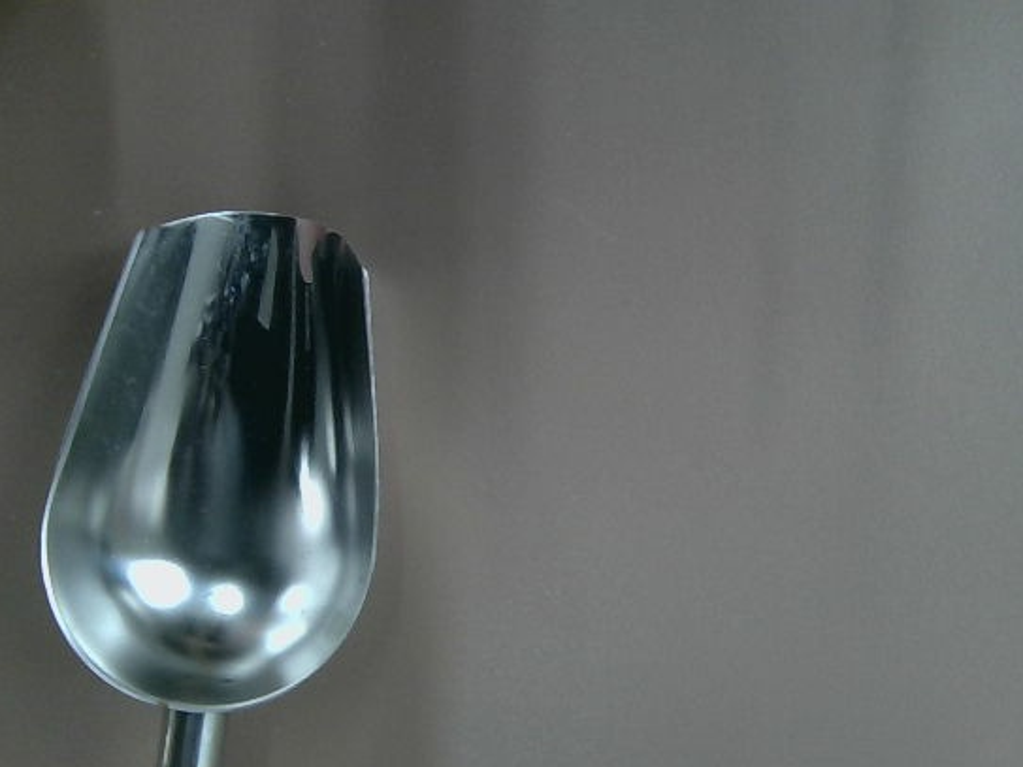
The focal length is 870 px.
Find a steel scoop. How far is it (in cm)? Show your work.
Position in the image: (211, 519)
Opposite edges: (42, 558), (373, 558)
Size in the image = 373 - 42 = 331 px
Physical size ~ 9.5 cm
Distance = focal length * physical size / size in the image = 870 * 9.5 / 331 = 25.0 cm
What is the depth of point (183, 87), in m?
0.27
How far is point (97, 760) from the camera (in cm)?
30.9
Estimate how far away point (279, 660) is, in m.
0.26
